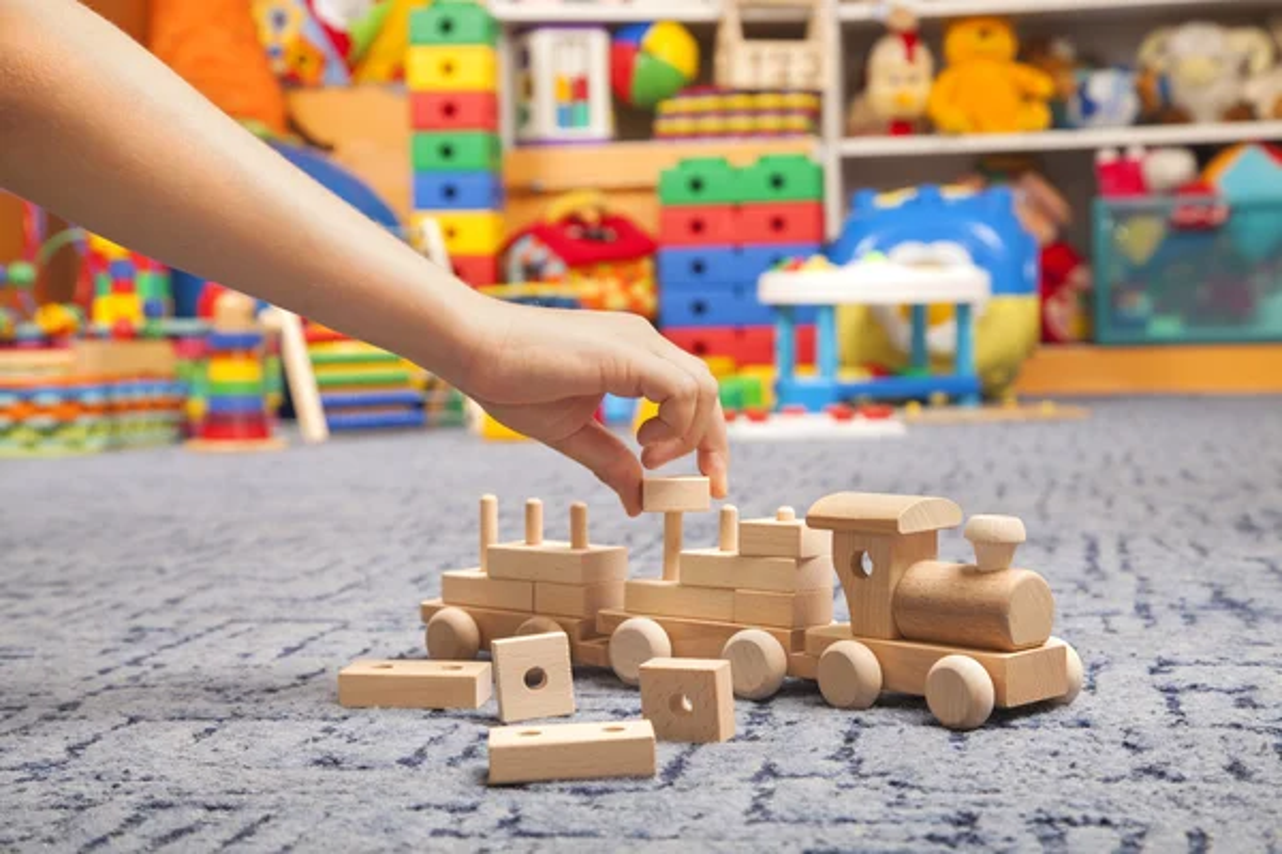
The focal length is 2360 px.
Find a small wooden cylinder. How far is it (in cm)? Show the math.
Pixel: (975, 607)
Endpoints: (894, 601), (1054, 613)
Span in pixels = √((1054 − 894)² + (613 − 601)²) = 160 px
Physical span ≈ 7.3 cm
Distance from the camera = focal length × physical span ÷ span in pixels = 2360 × 7.3 ÷ 160 = 107.7 cm
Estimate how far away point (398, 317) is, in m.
0.99
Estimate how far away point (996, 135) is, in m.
3.79
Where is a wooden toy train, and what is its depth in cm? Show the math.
Pixel: (787, 601)
Endpoints: (447, 581), (1050, 620)
Span in pixels = √((1050 − 447)² + (620 − 581)²) = 604 px
Physical span ≈ 28.4 cm
Distance from the camera = focal length × physical span ÷ span in pixels = 2360 × 28.4 ÷ 604 = 111.0 cm
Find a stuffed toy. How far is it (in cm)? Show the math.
Pixel: (1204, 69)
Endpoints: (1146, 86), (1272, 56)
Span in pixels = √((1272 − 1146)² + (86 − 56)²) = 130 px
Physical span ≈ 20.5 cm
Distance from the camera = focal length × physical span ÷ span in pixels = 2360 × 20.5 ÷ 130 = 372.2 cm
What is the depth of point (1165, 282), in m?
3.67
